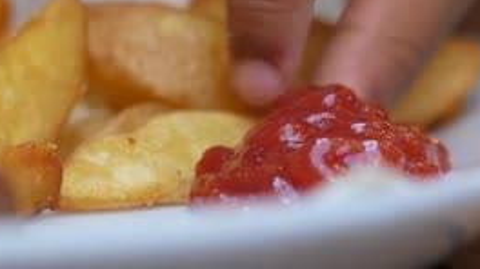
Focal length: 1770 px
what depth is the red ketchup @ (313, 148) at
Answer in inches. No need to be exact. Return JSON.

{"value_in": 12}

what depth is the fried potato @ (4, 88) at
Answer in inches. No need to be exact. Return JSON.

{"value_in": 13}

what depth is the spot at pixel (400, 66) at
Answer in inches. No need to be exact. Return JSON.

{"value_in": 15}

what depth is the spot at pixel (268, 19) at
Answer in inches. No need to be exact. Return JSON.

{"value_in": 14}

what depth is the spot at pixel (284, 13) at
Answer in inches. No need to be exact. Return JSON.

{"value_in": 14}

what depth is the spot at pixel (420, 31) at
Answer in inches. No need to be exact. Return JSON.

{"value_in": 15}

